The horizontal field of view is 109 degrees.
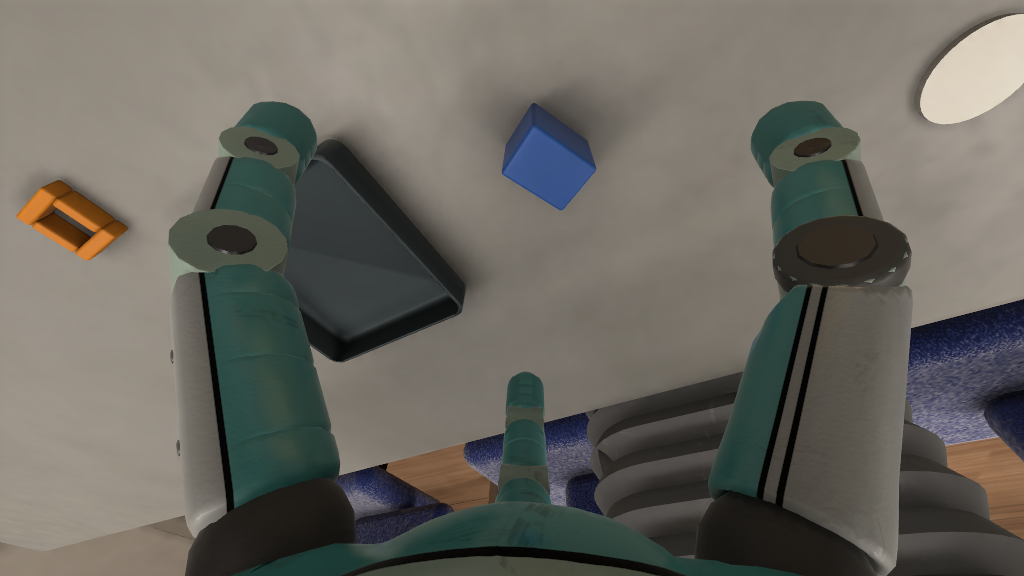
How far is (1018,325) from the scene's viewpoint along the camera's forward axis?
24.92 inches

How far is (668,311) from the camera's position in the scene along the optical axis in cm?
30.5

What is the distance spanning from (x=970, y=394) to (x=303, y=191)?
1185 mm

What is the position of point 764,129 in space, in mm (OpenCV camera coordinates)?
(67, -42, 99)

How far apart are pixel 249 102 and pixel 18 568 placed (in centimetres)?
409.7

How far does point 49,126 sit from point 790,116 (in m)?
0.378

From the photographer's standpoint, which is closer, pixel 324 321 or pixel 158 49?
pixel 158 49

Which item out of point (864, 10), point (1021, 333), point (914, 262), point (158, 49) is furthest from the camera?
point (1021, 333)

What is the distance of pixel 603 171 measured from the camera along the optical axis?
229mm

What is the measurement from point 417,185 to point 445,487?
103.59 inches

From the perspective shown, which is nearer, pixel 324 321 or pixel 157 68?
pixel 157 68

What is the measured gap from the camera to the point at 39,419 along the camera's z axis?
47.4cm

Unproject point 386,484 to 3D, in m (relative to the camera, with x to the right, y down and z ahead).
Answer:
(-0.427, 0.669, 1.265)

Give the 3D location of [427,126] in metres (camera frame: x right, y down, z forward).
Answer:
(-0.049, -0.094, 0.216)

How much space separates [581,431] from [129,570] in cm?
389.1

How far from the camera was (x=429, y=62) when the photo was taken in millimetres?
194

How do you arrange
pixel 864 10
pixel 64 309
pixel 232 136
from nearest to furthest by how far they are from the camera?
pixel 232 136 < pixel 864 10 < pixel 64 309

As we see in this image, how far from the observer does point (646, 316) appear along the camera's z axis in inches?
12.19

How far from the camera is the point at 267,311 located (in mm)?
61

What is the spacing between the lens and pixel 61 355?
1.248 ft

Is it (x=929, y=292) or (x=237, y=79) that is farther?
(x=929, y=292)

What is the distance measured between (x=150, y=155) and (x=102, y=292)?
0.562ft

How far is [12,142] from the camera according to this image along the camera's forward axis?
23.3 cm
